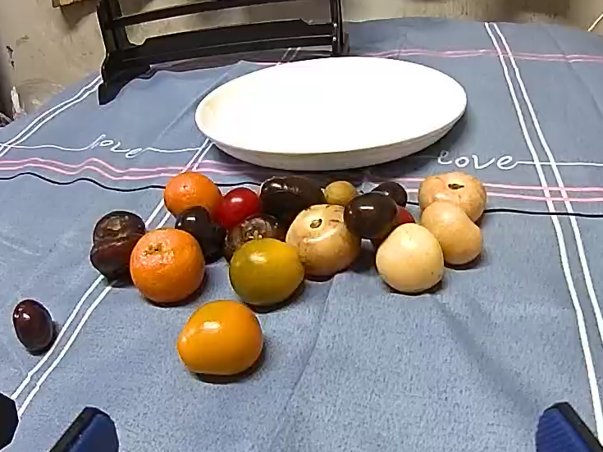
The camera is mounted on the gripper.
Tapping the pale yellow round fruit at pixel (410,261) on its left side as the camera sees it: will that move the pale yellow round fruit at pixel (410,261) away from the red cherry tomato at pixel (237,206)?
Yes.

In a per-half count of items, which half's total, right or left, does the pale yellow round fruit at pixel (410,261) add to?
Right.

